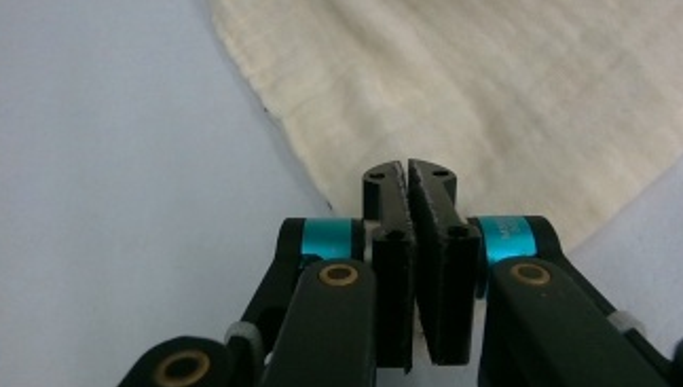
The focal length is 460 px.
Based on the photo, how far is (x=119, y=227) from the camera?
124mm

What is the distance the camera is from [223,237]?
0.387 feet

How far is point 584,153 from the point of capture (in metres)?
0.11

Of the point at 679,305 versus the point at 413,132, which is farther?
the point at 413,132

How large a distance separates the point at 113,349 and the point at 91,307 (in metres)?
0.01

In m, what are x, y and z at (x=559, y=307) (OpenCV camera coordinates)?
(0.029, 0.015, 0.060)

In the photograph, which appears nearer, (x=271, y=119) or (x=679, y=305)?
(x=679, y=305)

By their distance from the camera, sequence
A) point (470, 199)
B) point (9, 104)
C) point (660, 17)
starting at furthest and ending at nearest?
point (9, 104)
point (660, 17)
point (470, 199)

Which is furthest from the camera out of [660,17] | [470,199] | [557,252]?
[660,17]

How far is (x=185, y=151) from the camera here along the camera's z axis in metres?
0.13

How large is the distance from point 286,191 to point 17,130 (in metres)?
0.09

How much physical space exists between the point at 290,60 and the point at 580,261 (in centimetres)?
9.6

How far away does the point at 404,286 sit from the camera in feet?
0.25

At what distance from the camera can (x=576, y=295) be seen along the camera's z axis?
6.3 centimetres

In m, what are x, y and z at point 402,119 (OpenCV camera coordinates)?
(0.017, -0.020, 0.123)

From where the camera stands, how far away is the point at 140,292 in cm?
11.5

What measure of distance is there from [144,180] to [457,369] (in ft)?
0.31

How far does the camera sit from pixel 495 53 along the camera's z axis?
0.13 m

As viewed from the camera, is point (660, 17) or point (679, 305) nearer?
point (679, 305)

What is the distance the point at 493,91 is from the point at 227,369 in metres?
0.10

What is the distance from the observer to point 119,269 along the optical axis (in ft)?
0.39

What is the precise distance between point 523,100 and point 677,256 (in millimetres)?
52

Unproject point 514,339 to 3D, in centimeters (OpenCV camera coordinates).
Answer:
(2.3, 1.9, 6.0)
